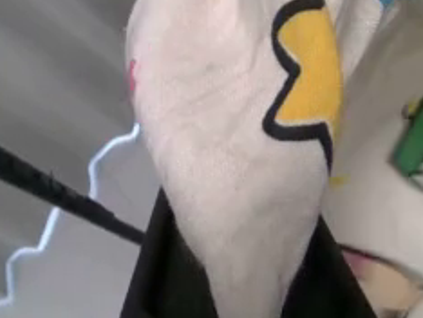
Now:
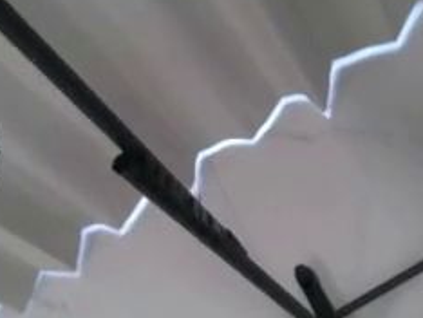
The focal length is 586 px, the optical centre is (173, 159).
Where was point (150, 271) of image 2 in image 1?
[74, 276]
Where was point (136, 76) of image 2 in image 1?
[9, 104]
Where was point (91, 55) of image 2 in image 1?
out of view
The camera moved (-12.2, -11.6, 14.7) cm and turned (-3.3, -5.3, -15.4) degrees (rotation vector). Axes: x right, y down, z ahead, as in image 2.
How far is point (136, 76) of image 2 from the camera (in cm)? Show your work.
In image 1: (9, 104)
Lens distortion: small
Corrected for the turn = (9, 104) rotated by (3.3, 5.3, 15.4) degrees = (89, 37)
Shift in x = 89 - 136 = -47 px
Pixels from centre = 89 - 173 = -84 px
Depth = (focal length * move right - pixels from centre * move ahead) / shift = (586 * (-12.2) - (-84) * 14.7) / (-47) = (-7149.2 - (-1234.8)) / (-47) = -5914.4 / (-47) = 125.8 cm
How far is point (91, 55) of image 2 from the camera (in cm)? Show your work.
In image 1: out of view, so can't triangulate
Estimated depth ≈ 117.5 cm
